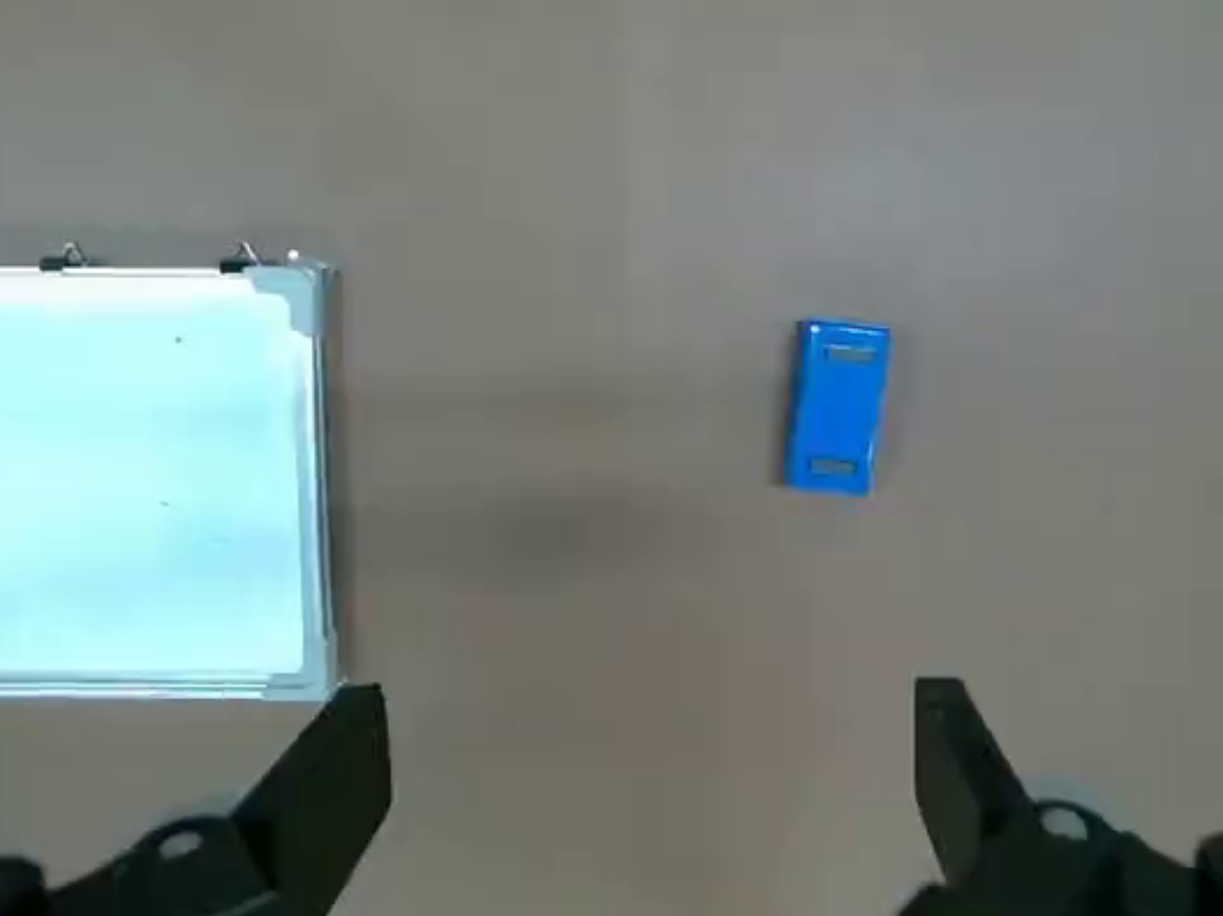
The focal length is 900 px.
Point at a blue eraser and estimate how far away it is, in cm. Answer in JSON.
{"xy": [840, 355], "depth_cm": 56.1}
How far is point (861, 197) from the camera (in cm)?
58.6
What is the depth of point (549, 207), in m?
0.588
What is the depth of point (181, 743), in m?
0.629
